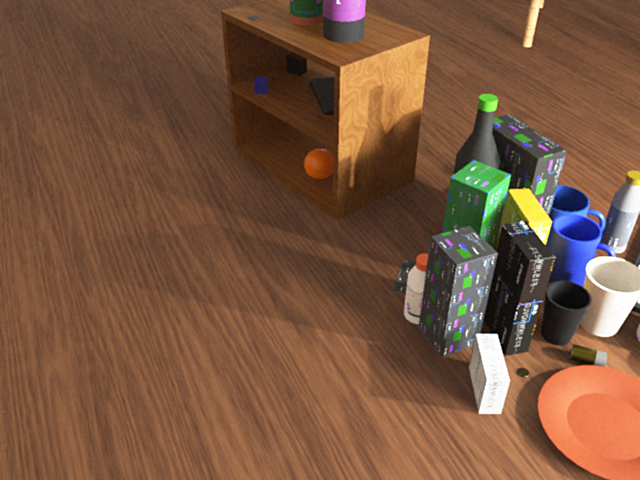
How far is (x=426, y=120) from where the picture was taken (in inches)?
64.97

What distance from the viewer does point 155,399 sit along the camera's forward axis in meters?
0.967

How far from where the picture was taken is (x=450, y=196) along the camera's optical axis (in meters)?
1.079

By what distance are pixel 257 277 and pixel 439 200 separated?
1.438ft

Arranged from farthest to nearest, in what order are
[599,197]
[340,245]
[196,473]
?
[599,197]
[340,245]
[196,473]

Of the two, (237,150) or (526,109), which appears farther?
(526,109)

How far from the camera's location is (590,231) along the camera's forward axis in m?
1.150

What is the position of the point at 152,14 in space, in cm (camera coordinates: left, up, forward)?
(57.7, 77.7, 225.1)

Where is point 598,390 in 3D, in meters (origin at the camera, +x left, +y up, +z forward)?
(-0.415, -0.224, 0.974)

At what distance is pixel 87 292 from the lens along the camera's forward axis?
114.9 cm

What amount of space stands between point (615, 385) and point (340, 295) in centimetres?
45.5

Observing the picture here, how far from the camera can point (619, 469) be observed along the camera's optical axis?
0.864 meters

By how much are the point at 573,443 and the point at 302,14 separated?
885 millimetres

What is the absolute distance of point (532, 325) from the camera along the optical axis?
1002 millimetres

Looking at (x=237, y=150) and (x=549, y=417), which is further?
(x=237, y=150)

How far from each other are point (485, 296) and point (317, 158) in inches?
20.81

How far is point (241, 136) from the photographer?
1512 mm
